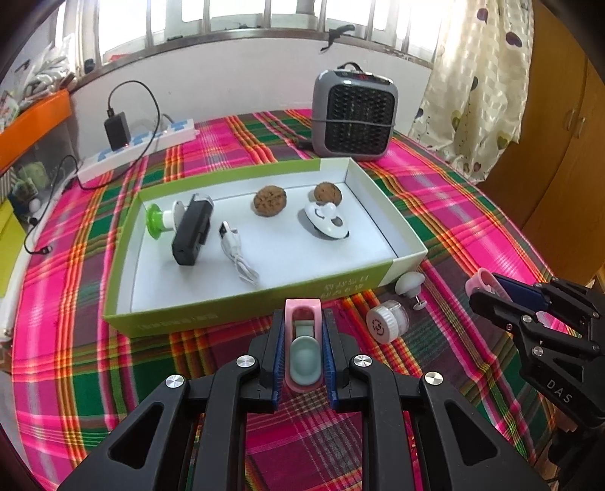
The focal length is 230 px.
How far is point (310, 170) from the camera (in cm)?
24.3
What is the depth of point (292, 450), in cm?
10.4
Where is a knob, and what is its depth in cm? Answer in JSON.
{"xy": [409, 283], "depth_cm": 16.2}
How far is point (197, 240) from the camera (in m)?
0.17
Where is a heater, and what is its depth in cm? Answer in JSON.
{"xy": [355, 115], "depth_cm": 25.4}
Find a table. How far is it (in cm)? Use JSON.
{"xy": [472, 226], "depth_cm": 24.9}
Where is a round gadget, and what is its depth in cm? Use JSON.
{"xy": [326, 223], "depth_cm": 19.4}
